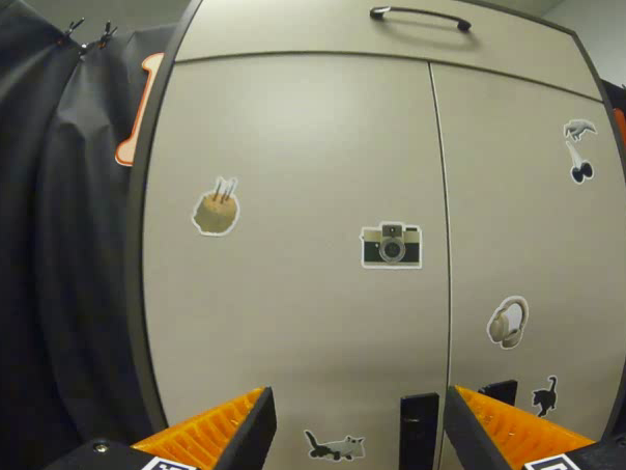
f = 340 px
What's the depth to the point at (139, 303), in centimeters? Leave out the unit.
23.4

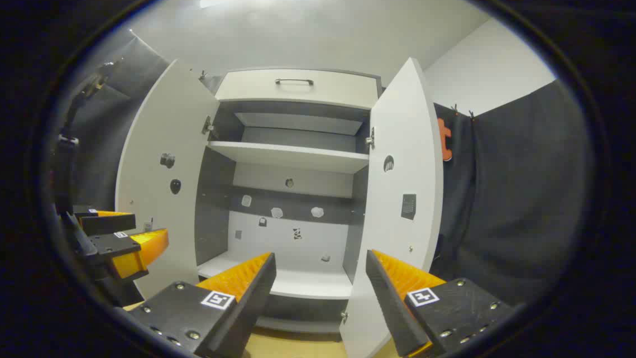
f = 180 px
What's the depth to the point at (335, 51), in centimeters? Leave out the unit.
138.6

